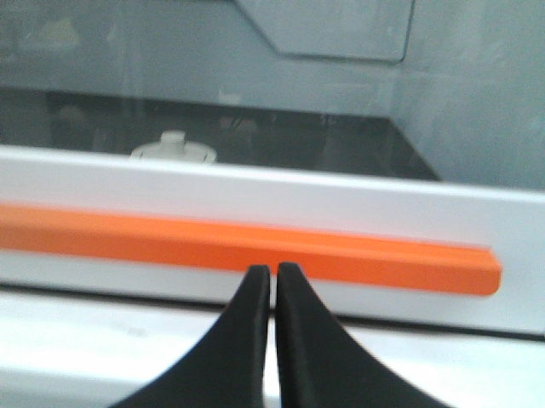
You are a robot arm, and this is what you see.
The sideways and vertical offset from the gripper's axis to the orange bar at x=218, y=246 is 3.3 cm to the left and 5.4 cm down.
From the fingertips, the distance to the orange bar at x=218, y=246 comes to 14.3 cm.
